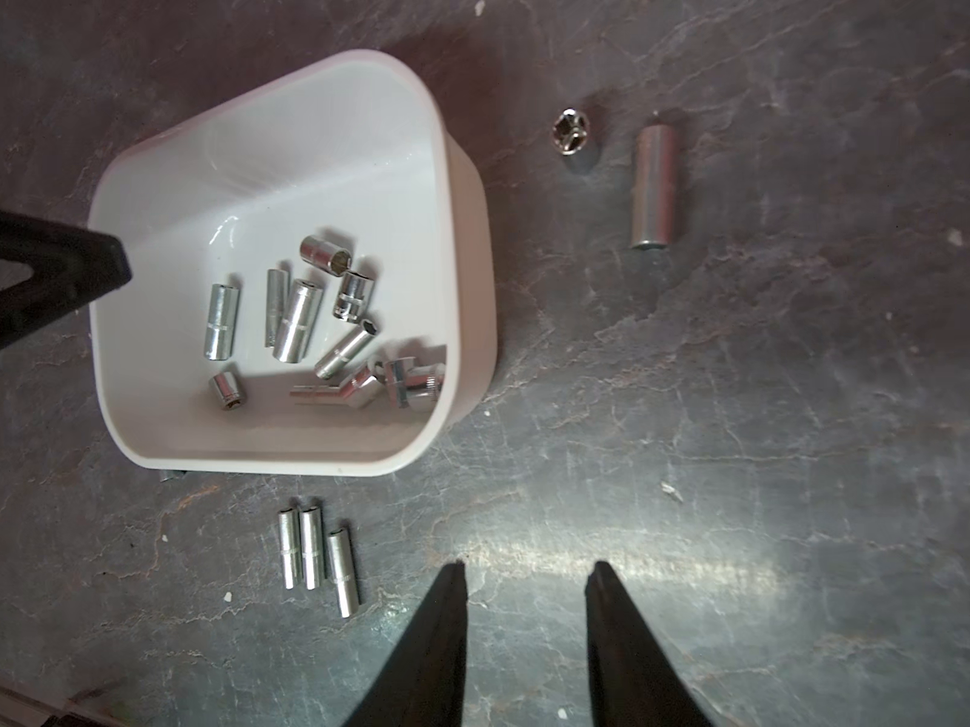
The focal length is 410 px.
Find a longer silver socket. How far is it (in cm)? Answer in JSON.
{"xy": [294, 329], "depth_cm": 26.4}
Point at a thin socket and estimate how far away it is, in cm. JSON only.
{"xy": [655, 185], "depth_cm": 17.2}
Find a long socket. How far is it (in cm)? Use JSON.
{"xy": [311, 516], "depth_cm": 26.4}
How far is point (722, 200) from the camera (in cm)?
17.9
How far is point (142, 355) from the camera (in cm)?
26.7
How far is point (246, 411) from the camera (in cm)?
28.6
